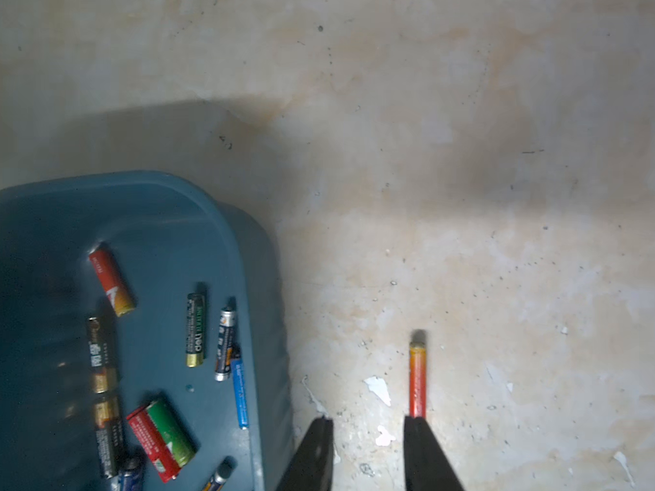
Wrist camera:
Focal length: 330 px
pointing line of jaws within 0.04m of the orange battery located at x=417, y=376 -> No
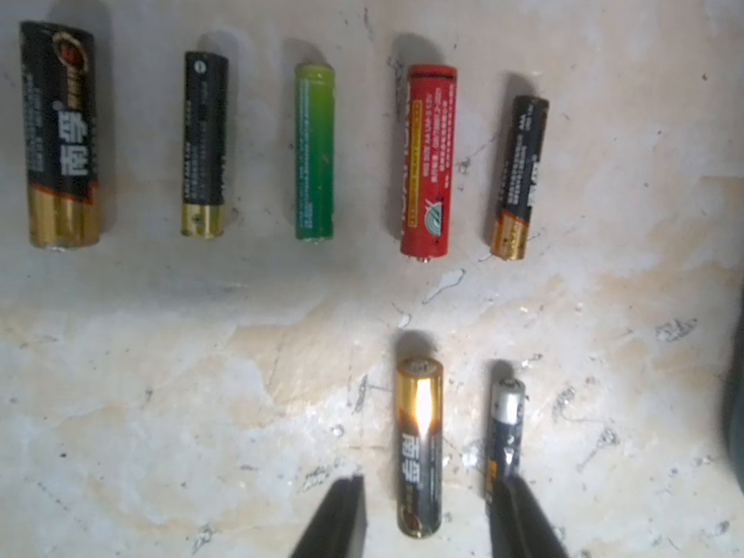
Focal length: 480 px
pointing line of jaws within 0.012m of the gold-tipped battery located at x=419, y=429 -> No
